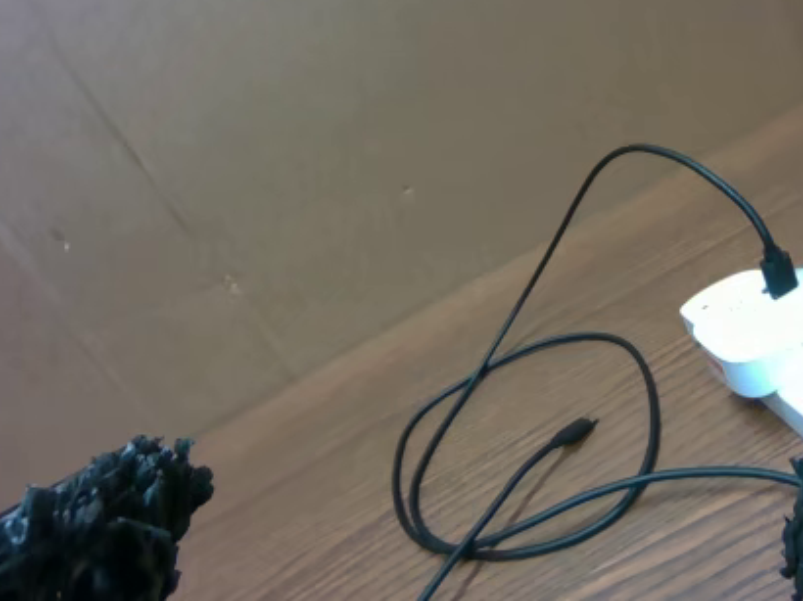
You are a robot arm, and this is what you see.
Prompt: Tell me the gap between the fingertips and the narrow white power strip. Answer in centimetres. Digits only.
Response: 25.1

